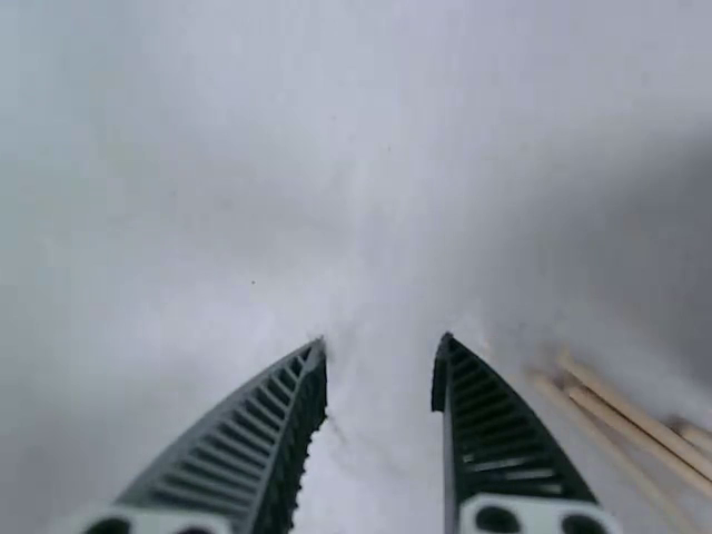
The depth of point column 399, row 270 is 18.4 cm.
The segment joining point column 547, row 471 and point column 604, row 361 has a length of 10.8 cm.
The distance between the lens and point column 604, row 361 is 17.8 cm.
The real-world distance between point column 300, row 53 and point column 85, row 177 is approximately 9.5 cm.
